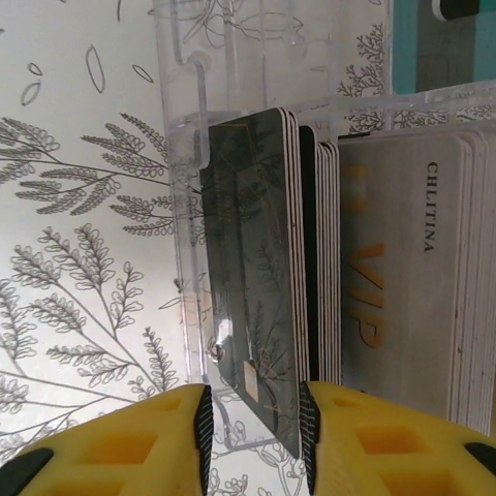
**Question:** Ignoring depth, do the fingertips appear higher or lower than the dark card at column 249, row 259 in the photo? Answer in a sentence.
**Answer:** The fingertips are lower in the photo.

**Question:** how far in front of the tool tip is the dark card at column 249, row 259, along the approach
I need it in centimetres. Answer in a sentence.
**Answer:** Looking down the gripper's axis, the fingertips are behind the dark card at column 249, row 259 by 2.7 centimetres.

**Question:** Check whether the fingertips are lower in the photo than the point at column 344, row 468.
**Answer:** No.

